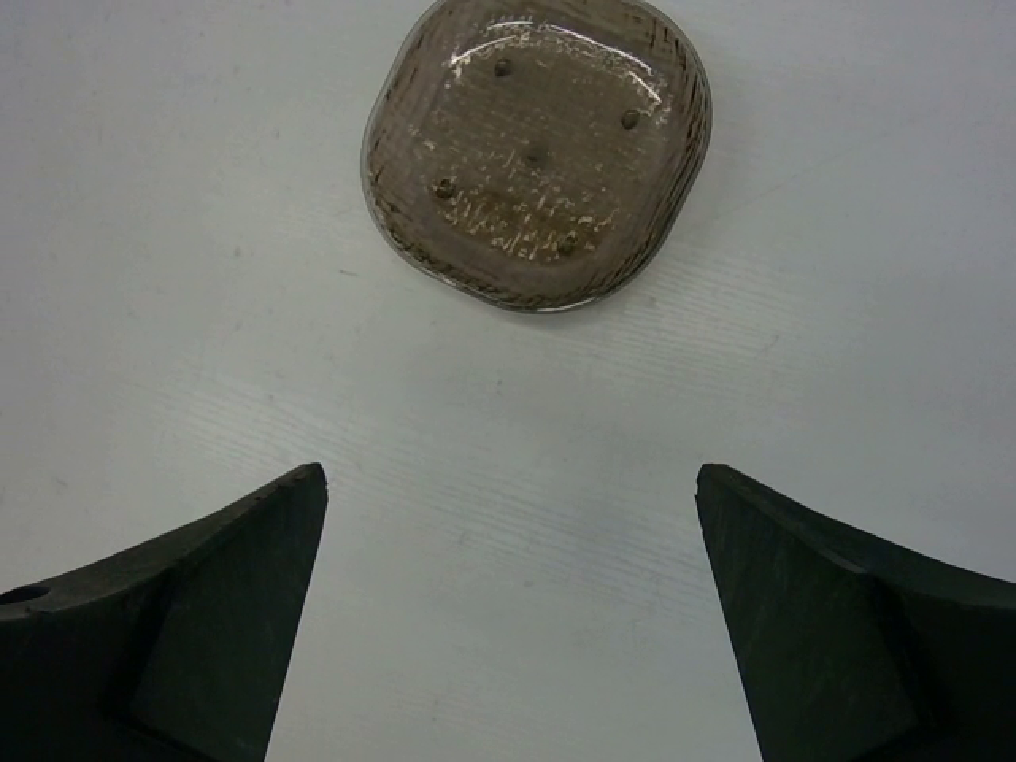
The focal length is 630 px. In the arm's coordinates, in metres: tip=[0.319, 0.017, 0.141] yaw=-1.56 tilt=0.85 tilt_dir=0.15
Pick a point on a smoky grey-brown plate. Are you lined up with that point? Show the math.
Smoky grey-brown plate: at (537, 142)
Where the gripper would land if lowered vertically: (561, 431)
Gap right in the picture ≈ -0.008 m
Gap up in the picture ≈ 0.132 m
Picture right, in the arm's axes = (cos(yaw), sin(yaw)) = (cos(-1.56), sin(-1.56)) = (0.011, -1.000)
Picture up, in the arm's axes = (-sin(yaw), cos(yaw)) = (1.000, 0.011)
Move = gap right × picture right + gap up × picture up = -0.008 × (0.011, -1.000) + 0.132 × (1.000, 0.011) = (0.132, 0.009) m
New position = tip + move = (0.319, 0.017) + (0.132, 0.009) = (0.451, 0.026) m
Length of the move = √(0.132² + 0.009²) = 0.132 m
Lined up (within 0.02 m)? 0.132 ≥ 0.02, so no
